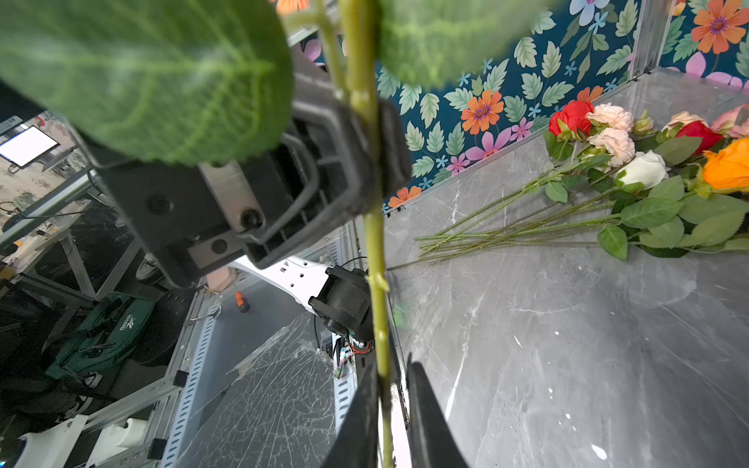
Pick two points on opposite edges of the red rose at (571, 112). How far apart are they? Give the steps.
Actual span: about 5.4 cm
Edges: (571, 102), (571, 130)
Apparent span = 130 - 102 = 28 px
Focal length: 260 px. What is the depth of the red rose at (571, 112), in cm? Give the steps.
Depth = focal length * actual span / apparent span = 260 * 5.4 / 28 = 50.1 cm
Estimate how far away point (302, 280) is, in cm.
38.1
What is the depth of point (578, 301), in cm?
37.4
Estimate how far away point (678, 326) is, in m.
0.315
